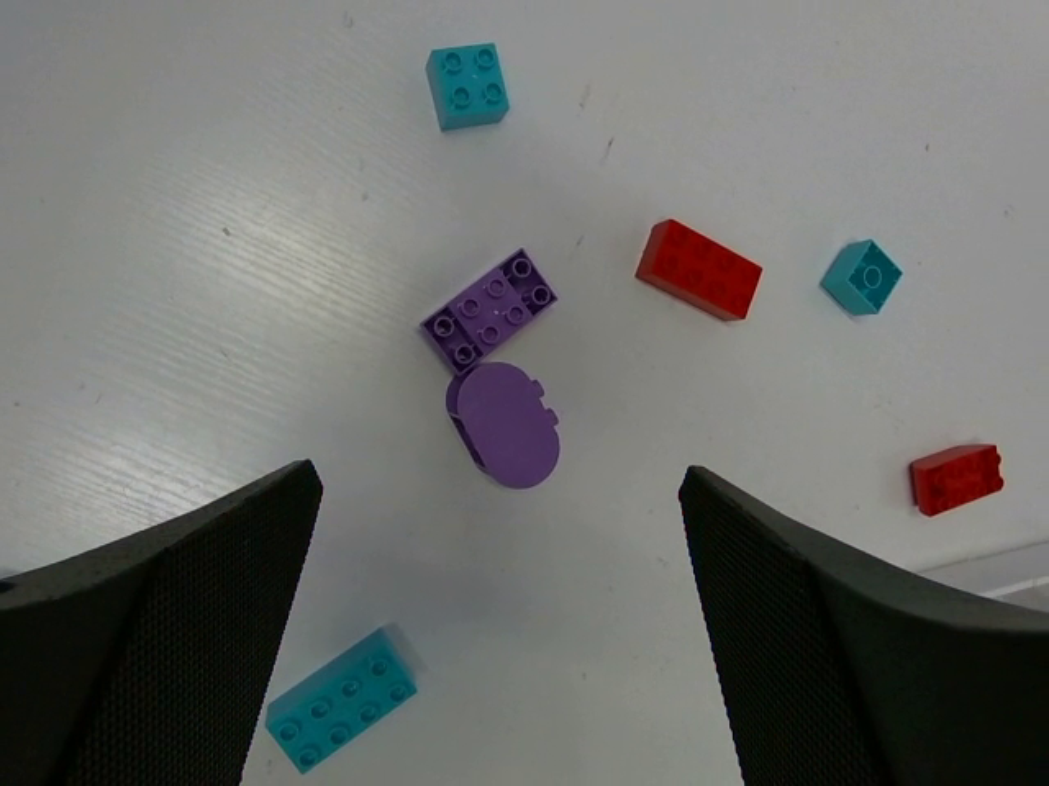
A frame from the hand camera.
Express, in the camera's frame, the shift needed to bring the rounded purple lego at (x=505, y=426) to the location of the purple studded lego at (x=489, y=310): left/right, up/down, forward/back. Round it.
Answer: left by 1 cm, up by 6 cm, forward by 1 cm
If the gripper fingers can only open to 9 cm, is the rounded purple lego at (x=505, y=426) too wide to fit between them? Write 1 for yes and 0 for no.
Answer: 0
